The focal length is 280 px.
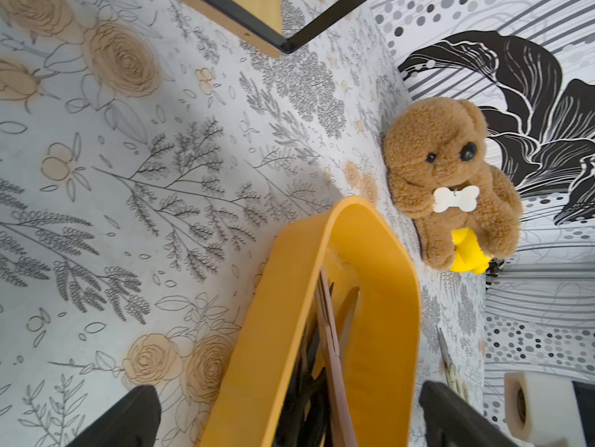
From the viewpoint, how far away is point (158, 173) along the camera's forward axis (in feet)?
0.555

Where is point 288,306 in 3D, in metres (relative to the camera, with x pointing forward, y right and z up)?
(0.167, -0.006, -0.046)

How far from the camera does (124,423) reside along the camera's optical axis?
72 mm

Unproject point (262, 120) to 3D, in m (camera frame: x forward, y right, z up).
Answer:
(0.238, -0.030, 0.079)

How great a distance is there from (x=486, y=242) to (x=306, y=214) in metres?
0.288

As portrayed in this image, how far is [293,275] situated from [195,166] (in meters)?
0.094

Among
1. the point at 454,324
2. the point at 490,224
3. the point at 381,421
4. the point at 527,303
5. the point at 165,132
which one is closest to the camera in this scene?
the point at 165,132

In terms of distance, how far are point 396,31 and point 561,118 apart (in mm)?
311

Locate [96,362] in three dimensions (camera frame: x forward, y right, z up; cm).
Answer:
(13.5, -10.1, -6.5)

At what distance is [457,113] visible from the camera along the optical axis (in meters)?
0.360

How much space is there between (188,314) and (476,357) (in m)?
0.737

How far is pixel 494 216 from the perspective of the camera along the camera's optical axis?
15.53 inches

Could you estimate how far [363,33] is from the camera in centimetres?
39.8

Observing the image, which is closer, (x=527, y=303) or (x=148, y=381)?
(x=148, y=381)

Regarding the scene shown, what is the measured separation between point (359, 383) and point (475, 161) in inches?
10.55

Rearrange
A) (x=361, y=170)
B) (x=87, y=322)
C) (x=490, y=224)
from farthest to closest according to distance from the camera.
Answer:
(x=490, y=224), (x=361, y=170), (x=87, y=322)

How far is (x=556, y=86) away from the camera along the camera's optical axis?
1.541 feet

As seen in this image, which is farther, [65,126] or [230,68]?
[230,68]

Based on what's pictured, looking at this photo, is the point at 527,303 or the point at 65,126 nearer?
the point at 65,126

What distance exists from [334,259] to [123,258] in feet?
0.611

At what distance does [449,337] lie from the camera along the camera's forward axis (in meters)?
0.540

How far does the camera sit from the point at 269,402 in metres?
0.137

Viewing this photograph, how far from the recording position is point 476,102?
51.8cm
